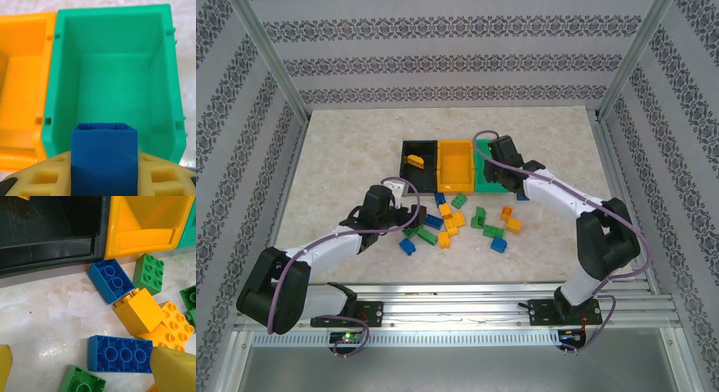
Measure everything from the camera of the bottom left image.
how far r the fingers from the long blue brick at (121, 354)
The distance separating the long blue brick at (121, 354) from the fingertips is 79 millimeters.
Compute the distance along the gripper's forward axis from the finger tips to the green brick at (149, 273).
In the gripper's forward direction, the gap from the tips to the green brick at (149, 273) measures 128 millimeters.
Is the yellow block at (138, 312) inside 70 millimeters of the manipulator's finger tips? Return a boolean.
False
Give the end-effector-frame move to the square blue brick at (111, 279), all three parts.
In gripper coordinates, the offset from the fingertips to the square blue brick at (111, 279) is 34 millimeters right, 8 millimeters up and 102 millimeters forward.
